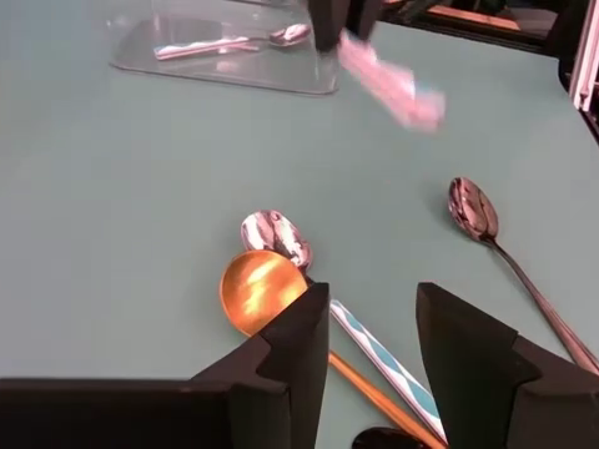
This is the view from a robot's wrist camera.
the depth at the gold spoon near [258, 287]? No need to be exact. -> Around 21 centimeters
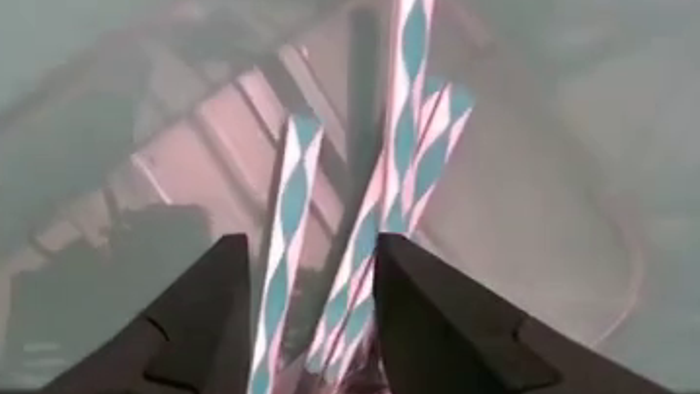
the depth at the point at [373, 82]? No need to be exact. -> Around 22 centimeters
